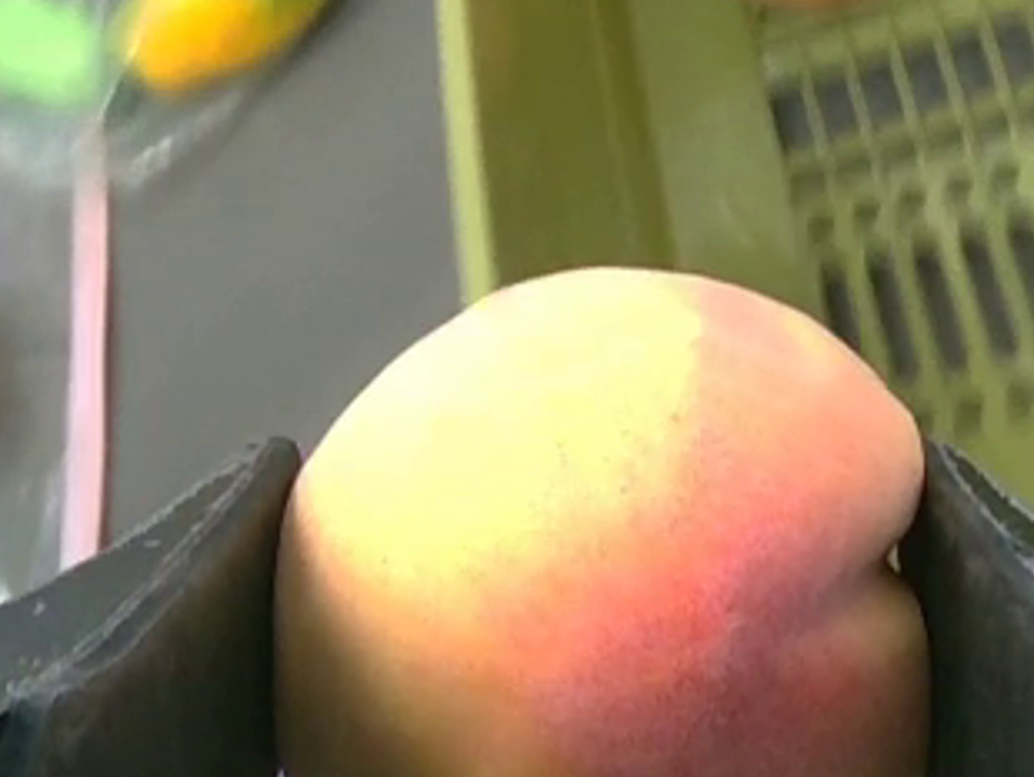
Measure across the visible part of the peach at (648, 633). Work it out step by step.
Actual size ≈ 5.9 cm
Opposite edges: (278, 633), (922, 633)
Apparent size = 922 − 278 = 644 px
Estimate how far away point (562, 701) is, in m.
0.106
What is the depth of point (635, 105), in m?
0.475
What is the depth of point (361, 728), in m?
0.111
